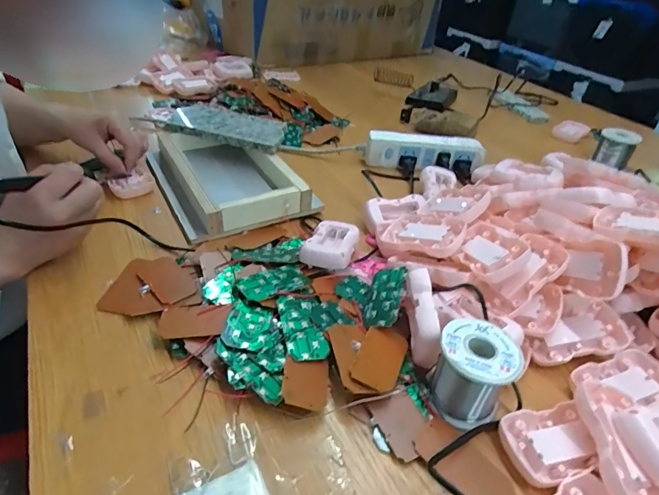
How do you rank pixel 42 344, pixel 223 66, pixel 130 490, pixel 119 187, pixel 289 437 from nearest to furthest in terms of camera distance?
pixel 130 490 < pixel 289 437 < pixel 42 344 < pixel 119 187 < pixel 223 66

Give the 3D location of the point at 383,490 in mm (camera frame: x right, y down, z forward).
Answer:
(38, 170, 305)

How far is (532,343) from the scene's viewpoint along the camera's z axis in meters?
0.416

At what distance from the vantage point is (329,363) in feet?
1.205

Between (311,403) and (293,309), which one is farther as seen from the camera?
(293,309)

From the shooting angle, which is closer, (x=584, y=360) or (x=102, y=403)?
(x=102, y=403)

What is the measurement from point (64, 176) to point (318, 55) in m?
0.965

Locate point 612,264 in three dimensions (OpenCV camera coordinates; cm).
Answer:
(25.0, 1.5, 38.2)

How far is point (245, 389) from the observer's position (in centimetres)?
34.6

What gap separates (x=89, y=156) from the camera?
23.44 inches

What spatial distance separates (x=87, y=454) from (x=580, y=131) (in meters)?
0.979

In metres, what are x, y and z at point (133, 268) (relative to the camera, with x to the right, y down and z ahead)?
(-0.207, 0.022, 0.458)

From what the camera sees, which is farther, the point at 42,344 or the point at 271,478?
the point at 42,344

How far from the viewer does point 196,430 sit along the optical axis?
325mm

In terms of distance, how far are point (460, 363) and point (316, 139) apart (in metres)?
0.566

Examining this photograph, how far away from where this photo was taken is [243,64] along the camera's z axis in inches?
42.80

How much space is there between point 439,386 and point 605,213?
9.69 inches

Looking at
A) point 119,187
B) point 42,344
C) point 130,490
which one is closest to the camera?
point 130,490

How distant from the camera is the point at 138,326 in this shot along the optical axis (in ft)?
1.309

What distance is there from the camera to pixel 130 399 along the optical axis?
0.344m

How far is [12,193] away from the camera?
1.317 feet

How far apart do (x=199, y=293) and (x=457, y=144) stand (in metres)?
0.489

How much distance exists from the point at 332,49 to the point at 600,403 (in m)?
1.163
